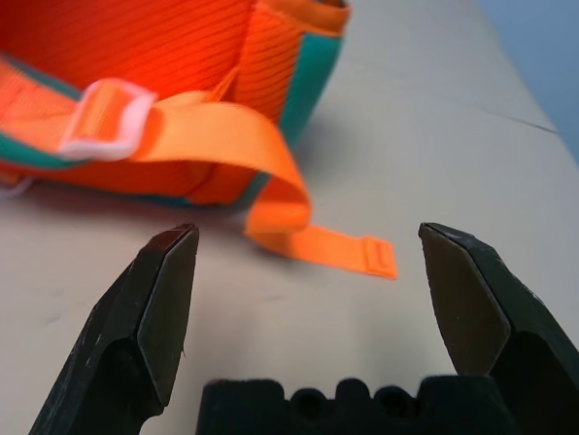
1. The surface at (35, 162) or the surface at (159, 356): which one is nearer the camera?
The surface at (159, 356).
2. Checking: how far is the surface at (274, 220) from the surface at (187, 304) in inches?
Around 2 inches.
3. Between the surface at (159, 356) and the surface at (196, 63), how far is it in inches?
Around 5 inches.
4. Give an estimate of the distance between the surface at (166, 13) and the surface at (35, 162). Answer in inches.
Around 3 inches.
